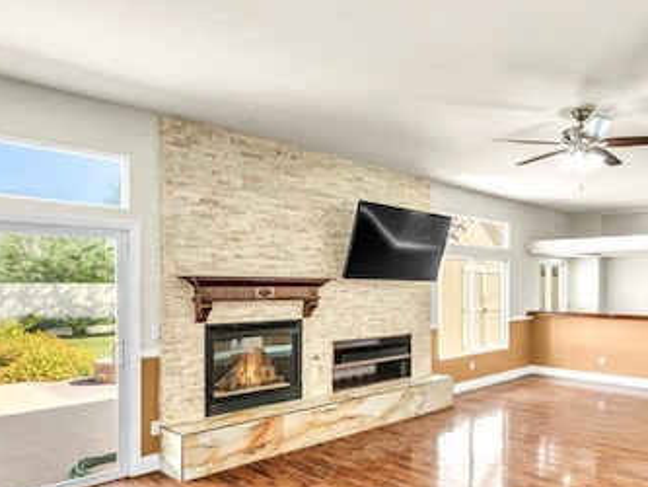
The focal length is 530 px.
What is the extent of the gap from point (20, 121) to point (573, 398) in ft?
21.8

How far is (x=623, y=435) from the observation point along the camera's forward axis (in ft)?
16.1

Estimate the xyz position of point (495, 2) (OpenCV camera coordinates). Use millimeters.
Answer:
(849, -1164, 2570)

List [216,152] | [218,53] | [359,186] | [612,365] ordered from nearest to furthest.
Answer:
1. [218,53]
2. [216,152]
3. [359,186]
4. [612,365]

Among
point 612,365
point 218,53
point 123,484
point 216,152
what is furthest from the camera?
point 612,365

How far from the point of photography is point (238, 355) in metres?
5.26

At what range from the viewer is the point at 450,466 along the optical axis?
4348 mm

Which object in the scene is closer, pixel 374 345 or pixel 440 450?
pixel 440 450

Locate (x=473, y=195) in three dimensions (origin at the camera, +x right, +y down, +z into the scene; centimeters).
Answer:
(227, -71, 773)

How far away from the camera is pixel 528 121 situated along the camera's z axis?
14.0 feet

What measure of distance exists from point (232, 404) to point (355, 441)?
1266mm

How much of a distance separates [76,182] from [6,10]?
1.56 metres

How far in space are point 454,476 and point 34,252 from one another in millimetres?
3611

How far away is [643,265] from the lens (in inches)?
344

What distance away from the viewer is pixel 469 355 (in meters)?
7.58

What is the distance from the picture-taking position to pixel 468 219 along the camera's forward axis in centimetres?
770

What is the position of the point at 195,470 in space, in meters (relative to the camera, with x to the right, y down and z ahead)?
(-1.00, 1.86, 4.48)

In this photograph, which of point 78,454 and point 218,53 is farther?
point 78,454

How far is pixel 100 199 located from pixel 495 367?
19.4ft

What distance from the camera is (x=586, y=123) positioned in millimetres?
3769

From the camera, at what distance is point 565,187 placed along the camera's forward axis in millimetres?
7107

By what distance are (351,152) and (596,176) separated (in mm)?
3189

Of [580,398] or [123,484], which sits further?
[580,398]
